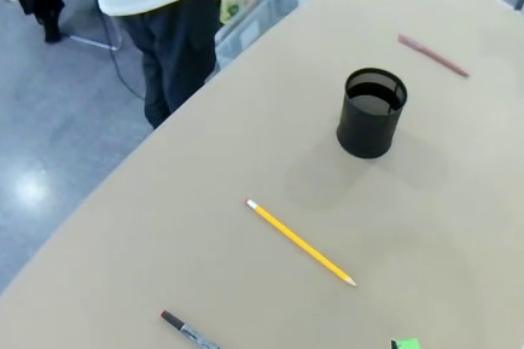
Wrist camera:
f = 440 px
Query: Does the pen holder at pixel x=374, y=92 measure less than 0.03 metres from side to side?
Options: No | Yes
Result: No
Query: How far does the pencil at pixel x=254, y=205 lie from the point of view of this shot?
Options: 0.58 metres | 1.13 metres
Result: 0.58 metres
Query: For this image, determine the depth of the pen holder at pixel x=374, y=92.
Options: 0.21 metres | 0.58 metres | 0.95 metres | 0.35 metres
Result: 0.58 metres
